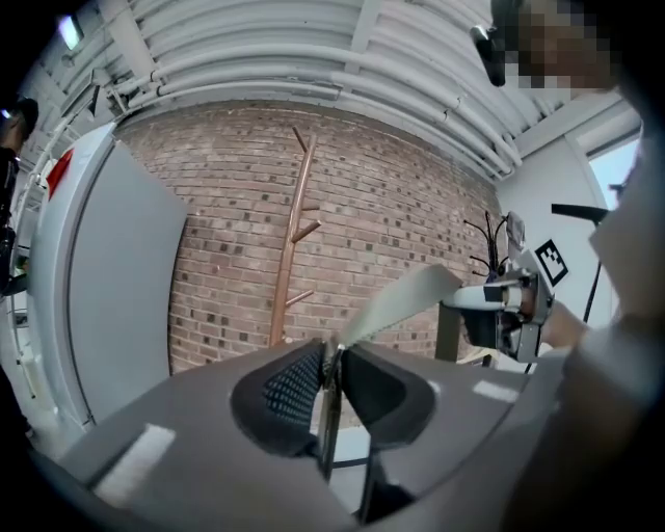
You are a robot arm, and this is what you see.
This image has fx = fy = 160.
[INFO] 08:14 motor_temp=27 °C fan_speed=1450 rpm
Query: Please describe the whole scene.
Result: A gripper with dark fingers holds a pale strip in a room with a brick wall and white pipes along the ceiling. A wooden coat stand is in front of the bricks, with a large pale cabinet or fridge to the left. On the right are another device, a black-and-white square marker and part of a person whose face is blurred out.
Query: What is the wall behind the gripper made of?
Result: Reddish-brown brick
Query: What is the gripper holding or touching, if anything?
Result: The gripper's fingers are pinching a pale, flat strip of flexible-looking material.
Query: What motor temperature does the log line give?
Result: 27 °C
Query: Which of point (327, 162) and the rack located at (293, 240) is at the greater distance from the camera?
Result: point (327, 162)
